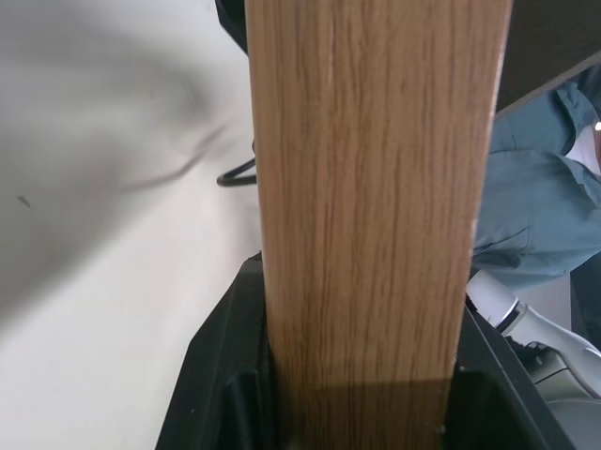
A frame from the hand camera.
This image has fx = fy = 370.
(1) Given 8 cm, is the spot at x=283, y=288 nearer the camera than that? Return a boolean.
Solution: true
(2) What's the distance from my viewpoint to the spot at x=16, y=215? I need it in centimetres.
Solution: 17.1 cm
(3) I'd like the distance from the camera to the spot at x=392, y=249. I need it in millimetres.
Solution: 52 mm
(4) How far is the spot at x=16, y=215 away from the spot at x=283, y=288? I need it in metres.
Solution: 0.175 m
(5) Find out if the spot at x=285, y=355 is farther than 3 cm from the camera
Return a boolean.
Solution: true
